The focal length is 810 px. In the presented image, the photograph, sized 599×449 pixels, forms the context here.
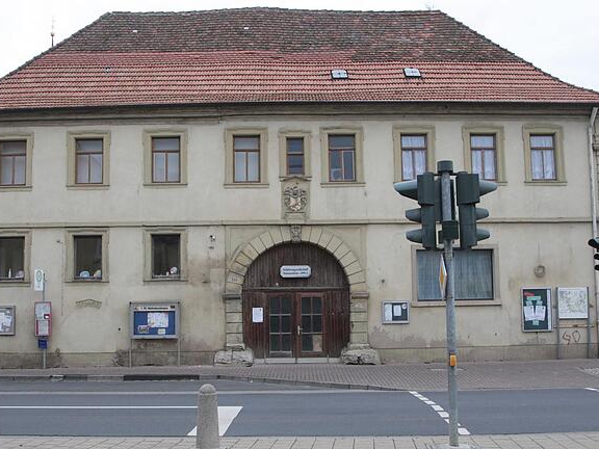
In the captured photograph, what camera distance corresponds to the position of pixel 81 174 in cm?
2490

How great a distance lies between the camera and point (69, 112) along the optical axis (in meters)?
24.8

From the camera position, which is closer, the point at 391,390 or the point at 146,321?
the point at 391,390

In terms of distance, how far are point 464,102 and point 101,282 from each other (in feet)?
40.2

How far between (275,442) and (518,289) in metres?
15.8

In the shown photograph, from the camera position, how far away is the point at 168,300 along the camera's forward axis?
79.5 feet

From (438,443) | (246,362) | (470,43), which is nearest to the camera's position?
(438,443)

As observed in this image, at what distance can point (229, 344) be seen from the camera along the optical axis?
2406 cm

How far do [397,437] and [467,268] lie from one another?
47.6 feet

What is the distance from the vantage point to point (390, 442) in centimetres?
1046

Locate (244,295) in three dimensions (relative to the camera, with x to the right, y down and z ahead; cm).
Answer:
(-165, 215, 2449)

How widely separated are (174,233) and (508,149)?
1056 centimetres

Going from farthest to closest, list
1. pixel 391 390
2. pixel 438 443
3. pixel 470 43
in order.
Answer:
pixel 470 43 → pixel 391 390 → pixel 438 443

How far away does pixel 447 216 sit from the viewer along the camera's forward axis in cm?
939

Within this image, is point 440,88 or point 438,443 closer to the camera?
point 438,443

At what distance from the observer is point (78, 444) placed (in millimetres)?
10489

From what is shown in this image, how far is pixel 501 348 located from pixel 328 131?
8.39m

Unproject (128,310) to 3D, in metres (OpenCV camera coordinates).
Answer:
(-5.13, 2.57, 24.24)

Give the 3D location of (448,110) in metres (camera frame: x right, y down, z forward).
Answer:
(4.58, -3.50, 24.99)

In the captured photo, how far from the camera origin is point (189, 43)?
93.0ft

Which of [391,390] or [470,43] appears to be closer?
[391,390]

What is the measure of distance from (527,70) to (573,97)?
2.16m

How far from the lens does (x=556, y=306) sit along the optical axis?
80.6ft
